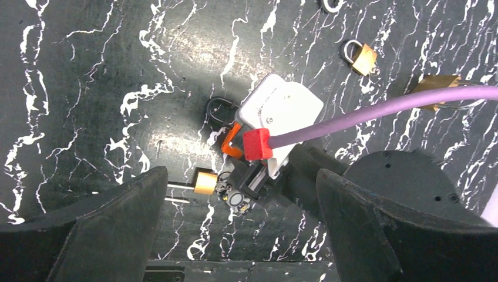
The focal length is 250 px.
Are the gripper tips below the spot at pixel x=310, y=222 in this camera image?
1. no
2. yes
1. no
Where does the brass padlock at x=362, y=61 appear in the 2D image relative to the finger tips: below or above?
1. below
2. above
2. above
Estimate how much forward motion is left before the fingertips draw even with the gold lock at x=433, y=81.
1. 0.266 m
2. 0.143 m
1. 0.266 m
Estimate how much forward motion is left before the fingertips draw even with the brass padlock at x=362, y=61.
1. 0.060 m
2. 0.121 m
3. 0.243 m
3. 0.243 m
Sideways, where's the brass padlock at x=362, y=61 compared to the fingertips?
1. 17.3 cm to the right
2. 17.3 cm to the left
1. 17.3 cm to the right
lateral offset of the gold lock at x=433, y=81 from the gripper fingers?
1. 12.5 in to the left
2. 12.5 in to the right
2. 12.5 in to the right
